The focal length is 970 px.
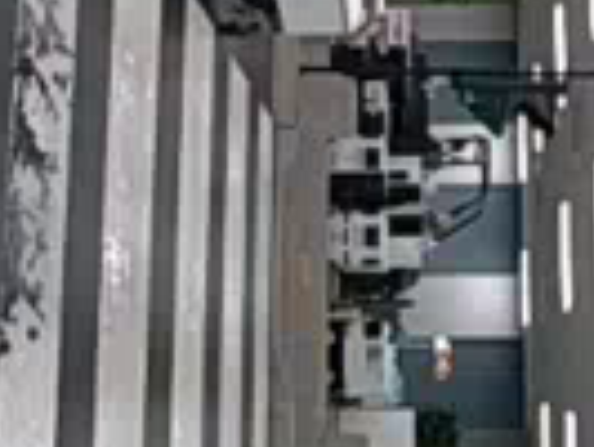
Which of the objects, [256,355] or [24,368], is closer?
[24,368]

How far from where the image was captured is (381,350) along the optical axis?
31.208 feet

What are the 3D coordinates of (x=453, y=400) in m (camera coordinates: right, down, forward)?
(2.329, 2.620, 14.325)

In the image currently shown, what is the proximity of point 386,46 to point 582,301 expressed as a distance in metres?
3.209

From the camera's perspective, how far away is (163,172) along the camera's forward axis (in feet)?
12.798

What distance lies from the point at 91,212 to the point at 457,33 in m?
11.486

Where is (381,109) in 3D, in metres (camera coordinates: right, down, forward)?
(0.830, -1.105, 9.386)

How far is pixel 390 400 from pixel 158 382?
6755mm

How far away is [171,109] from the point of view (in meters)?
4.007

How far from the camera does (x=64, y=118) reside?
9.341 ft

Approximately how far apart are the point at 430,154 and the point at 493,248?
404.0 cm

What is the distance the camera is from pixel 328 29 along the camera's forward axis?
15.892 feet

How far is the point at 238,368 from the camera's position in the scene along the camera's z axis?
5422mm

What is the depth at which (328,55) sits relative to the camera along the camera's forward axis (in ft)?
24.615

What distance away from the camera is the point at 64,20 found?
2849 mm

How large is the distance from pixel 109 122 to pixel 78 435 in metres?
1.013

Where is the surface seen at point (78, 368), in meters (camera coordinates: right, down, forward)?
(-0.653, 0.436, 2.951)

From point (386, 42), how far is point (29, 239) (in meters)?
6.963

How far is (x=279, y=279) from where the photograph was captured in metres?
6.753
